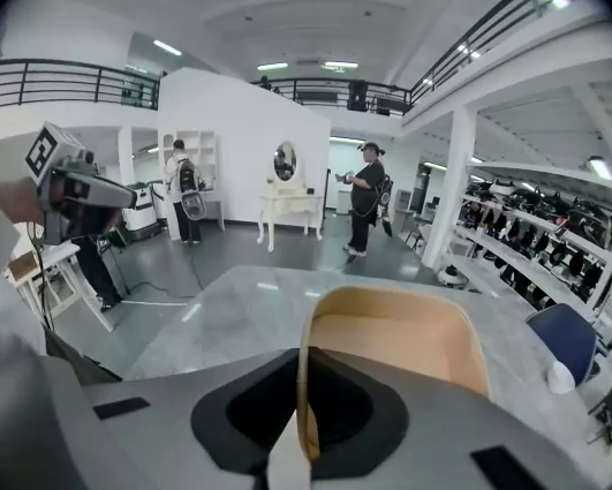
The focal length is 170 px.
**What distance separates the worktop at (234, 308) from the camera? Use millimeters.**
Roughly 422 mm

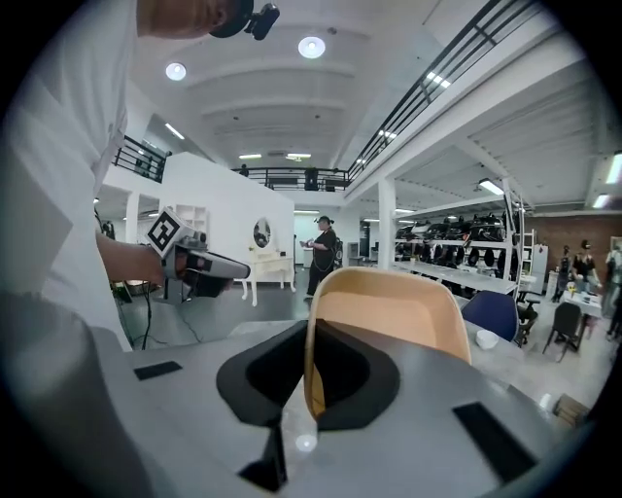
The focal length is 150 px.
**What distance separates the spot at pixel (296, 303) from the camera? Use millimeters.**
Roughly 2499 mm

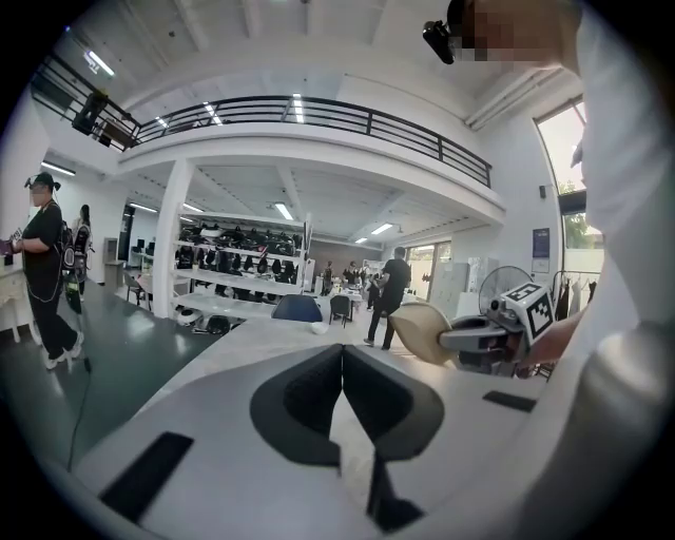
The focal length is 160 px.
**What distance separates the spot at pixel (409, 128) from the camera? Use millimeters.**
Roughly 1971 mm

